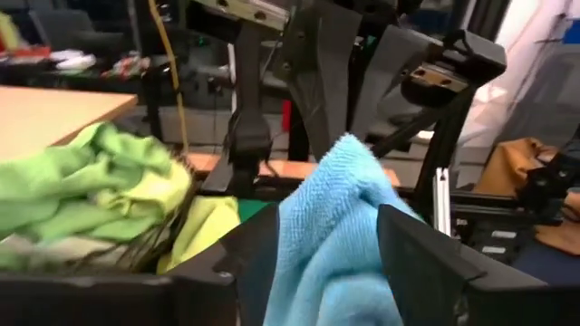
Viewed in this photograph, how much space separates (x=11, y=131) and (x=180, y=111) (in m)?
2.083

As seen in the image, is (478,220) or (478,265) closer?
(478,265)

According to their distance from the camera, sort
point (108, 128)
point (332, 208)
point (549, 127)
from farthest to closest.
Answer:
point (549, 127)
point (108, 128)
point (332, 208)

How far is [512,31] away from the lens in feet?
8.572

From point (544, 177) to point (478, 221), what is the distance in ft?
0.473

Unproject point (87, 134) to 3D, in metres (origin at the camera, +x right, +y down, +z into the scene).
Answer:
(-0.282, -0.043, 0.399)

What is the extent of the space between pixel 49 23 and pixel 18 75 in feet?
3.100

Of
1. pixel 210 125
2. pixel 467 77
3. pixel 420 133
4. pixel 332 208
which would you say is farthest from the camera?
pixel 210 125

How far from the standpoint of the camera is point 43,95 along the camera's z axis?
1011 mm

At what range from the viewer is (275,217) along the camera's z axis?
0.303ft

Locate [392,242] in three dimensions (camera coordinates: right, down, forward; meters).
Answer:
(0.030, 0.023, 0.087)

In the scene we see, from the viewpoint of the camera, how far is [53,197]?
330 millimetres

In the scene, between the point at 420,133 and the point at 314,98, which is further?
the point at 420,133

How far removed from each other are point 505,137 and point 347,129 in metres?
1.383

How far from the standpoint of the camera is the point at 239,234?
77 millimetres

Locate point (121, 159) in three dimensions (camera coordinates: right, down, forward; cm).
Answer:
(-22.8, -0.8, 39.0)

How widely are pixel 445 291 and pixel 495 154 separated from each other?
131.7 centimetres

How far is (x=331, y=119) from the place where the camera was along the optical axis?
0.470 feet

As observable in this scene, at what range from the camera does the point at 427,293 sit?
2.70 inches

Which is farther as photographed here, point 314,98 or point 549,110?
point 549,110

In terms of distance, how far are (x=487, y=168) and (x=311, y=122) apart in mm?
1246

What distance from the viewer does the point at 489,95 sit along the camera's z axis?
9.481ft

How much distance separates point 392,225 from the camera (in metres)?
0.086
